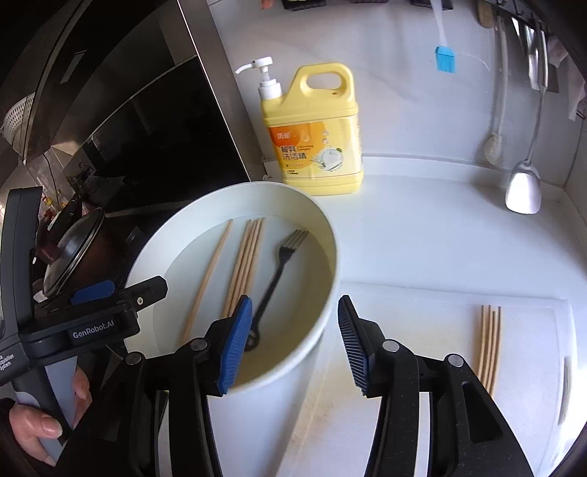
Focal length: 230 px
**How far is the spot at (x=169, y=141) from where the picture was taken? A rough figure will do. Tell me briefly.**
The depth of the spot at (x=169, y=141) is 35 cm.

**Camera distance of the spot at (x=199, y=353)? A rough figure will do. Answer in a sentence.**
From the viewpoint of this photo, the spot at (x=199, y=353) is 7 cm away.

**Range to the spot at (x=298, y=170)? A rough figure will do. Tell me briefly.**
The scene depth at the spot at (x=298, y=170) is 34 cm.

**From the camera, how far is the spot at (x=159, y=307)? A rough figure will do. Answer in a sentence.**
The spot at (x=159, y=307) has a depth from the camera of 28 cm.

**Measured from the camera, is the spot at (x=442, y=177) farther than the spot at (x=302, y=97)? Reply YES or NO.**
YES

